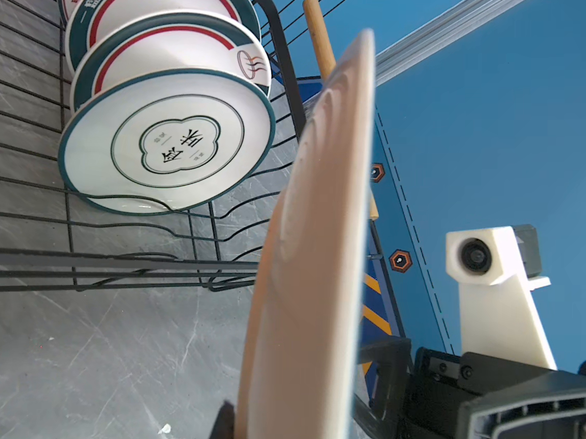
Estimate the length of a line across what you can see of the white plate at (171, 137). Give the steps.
Physical span: about 17.4 cm
Edge pixels: (59, 163), (275, 120)
Span in the image = sqrt((275 - 59)^2 + (163 - 120)^2) = 220 px
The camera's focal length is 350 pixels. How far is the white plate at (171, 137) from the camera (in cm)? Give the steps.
Depth = focal length * physical span / span in the image = 350 * 17.4 / 220 = 27.7 cm
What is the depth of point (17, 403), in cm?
23.5
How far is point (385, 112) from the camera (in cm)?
80.3
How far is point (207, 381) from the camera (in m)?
0.366
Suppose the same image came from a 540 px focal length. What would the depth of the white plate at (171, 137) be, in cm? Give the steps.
Depth = focal length * physical span / span in the image = 540 * 17.4 / 220 = 42.7 cm
